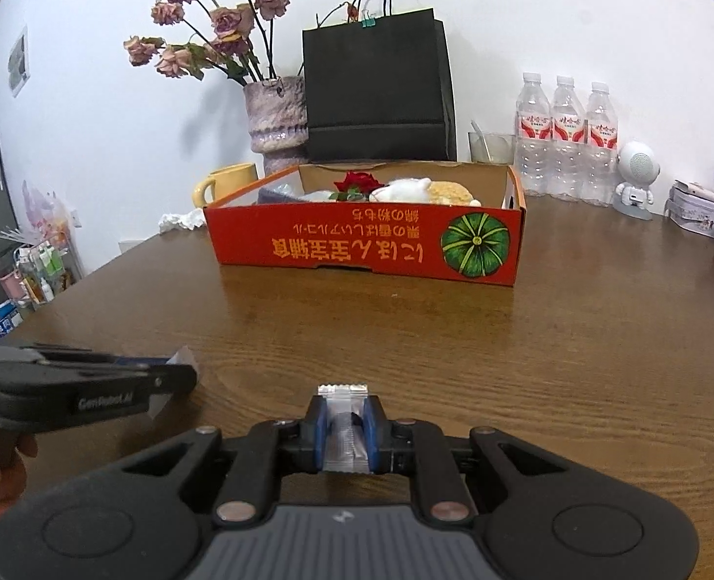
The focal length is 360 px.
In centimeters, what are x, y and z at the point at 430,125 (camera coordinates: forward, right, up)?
(53.8, 12.0, 26.8)

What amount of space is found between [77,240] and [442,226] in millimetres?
1805

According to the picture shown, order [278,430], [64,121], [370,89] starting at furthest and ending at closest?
[64,121] > [370,89] > [278,430]

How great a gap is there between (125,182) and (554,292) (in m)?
1.308

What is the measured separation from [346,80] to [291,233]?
0.379 meters

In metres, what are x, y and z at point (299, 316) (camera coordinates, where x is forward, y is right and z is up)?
(0.292, -0.047, -0.021)

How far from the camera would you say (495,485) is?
64 millimetres

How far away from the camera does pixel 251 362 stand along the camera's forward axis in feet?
0.801

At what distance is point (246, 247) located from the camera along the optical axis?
0.385 metres

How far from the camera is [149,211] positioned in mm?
1069

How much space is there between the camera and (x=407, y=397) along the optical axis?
202 mm

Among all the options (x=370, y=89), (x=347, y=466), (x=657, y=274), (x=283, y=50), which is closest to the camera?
(x=347, y=466)

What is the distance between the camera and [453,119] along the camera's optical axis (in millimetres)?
610

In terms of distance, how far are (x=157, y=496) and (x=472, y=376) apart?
0.195m

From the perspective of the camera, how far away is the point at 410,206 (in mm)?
298

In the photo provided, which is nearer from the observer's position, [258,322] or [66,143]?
[258,322]

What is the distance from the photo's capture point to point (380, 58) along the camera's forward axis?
52.2cm

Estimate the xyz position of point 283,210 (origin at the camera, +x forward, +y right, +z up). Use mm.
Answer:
(342, -71, 78)

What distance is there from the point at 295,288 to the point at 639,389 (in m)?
0.299

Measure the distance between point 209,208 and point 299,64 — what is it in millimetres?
497

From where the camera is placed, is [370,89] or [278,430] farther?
[370,89]

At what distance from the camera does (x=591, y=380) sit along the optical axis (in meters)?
0.193

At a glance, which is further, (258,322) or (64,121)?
(64,121)
